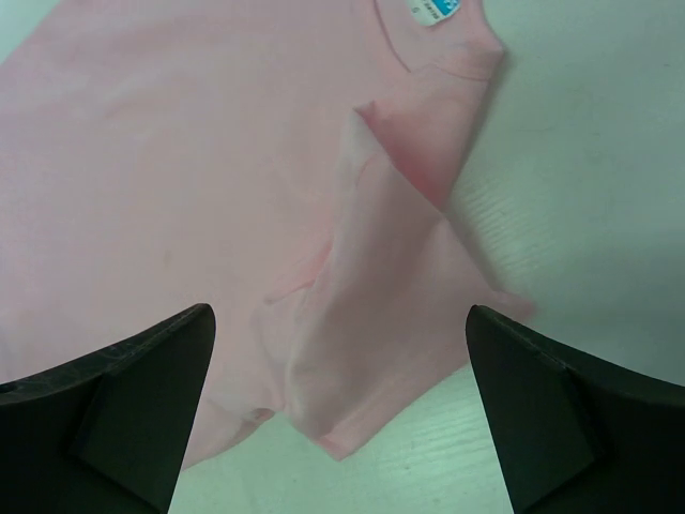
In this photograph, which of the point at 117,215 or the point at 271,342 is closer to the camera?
the point at 271,342

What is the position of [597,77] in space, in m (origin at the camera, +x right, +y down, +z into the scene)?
(0.128, -0.088, 0.207)

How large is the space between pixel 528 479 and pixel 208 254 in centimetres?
27.0

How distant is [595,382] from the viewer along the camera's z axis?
0.250ft

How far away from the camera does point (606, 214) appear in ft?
0.671

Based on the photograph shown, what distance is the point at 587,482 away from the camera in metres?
0.075

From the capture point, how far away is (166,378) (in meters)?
0.110

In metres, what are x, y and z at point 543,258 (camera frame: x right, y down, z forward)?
(0.105, 0.002, 0.217)

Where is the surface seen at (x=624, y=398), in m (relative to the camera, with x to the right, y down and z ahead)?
(0.044, 0.022, 0.065)

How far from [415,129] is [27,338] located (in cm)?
43.9

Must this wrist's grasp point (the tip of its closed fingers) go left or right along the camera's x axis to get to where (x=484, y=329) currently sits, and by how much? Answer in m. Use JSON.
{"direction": "right", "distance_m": 0.047}

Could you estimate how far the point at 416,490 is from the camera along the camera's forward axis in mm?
247

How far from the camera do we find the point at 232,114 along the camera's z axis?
310 millimetres

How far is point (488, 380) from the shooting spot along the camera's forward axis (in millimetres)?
125

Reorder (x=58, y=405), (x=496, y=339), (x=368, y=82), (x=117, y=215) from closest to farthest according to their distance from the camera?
(x=58, y=405), (x=496, y=339), (x=368, y=82), (x=117, y=215)

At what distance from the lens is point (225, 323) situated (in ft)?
1.023

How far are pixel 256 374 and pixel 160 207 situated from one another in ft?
0.519

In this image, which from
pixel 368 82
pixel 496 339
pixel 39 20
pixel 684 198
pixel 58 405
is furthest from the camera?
pixel 39 20

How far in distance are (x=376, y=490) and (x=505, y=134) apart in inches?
8.79

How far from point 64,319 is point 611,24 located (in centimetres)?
47.6

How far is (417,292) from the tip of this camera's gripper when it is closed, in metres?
0.100

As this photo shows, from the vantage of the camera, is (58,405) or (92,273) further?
(92,273)

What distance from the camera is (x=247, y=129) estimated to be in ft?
0.997

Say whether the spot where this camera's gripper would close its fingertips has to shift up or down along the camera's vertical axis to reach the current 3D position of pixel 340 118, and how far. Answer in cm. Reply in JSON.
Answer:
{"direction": "up", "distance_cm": 10.7}

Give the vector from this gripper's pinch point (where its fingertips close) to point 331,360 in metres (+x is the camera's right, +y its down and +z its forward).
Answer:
(-0.002, 0.044, 0.102)

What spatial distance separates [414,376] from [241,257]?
0.147 meters

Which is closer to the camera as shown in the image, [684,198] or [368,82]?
[684,198]
